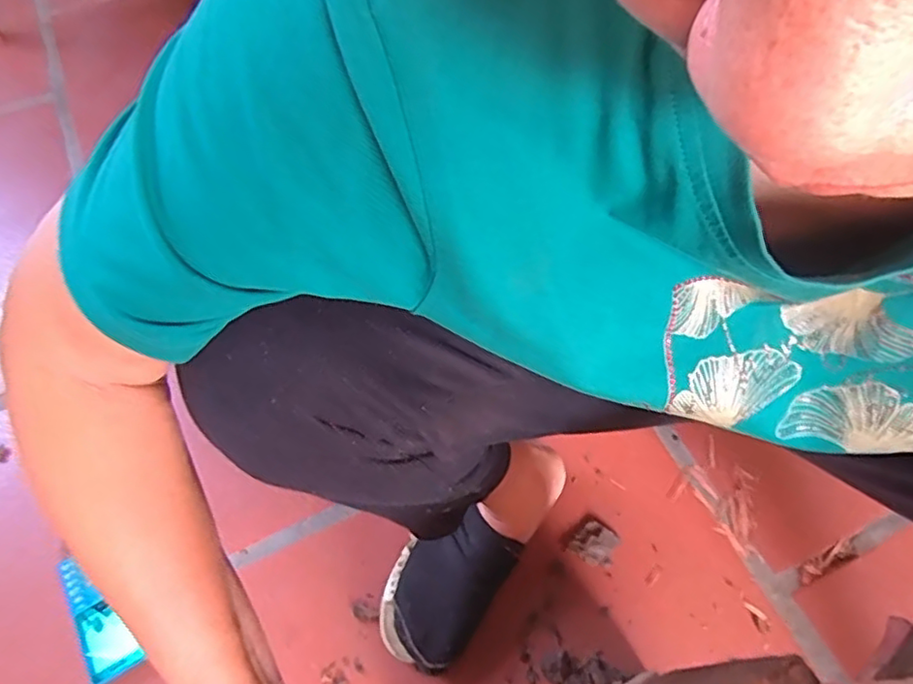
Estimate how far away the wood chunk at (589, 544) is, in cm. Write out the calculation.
Endpoints: (568, 535), (611, 562)
Actual span ≈ 5.1 cm
Apparent span = √((611 - 568)² + (562 - 535)²) = 51 px
Focal length ≈ 610 px
Depth = focal length × actual span / apparent span = 610 × 5.1 / 51 = 61.0 cm
